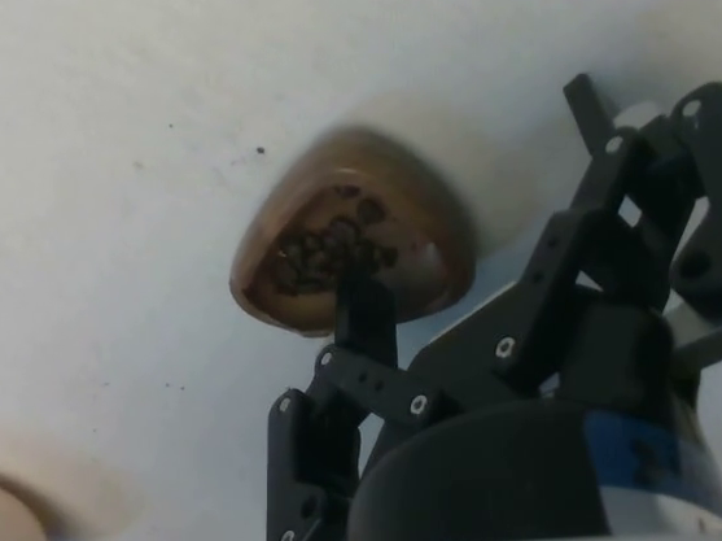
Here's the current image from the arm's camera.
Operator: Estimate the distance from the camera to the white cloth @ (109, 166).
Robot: 11.4 inches.
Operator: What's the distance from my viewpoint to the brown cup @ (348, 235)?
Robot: 11.4 inches.
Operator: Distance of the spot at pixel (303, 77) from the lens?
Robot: 10.0 inches.
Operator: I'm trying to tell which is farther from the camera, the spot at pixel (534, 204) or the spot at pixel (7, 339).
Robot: The spot at pixel (7, 339).
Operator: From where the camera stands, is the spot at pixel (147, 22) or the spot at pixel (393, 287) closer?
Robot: The spot at pixel (147, 22).
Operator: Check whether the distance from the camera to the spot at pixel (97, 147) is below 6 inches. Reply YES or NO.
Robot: NO.
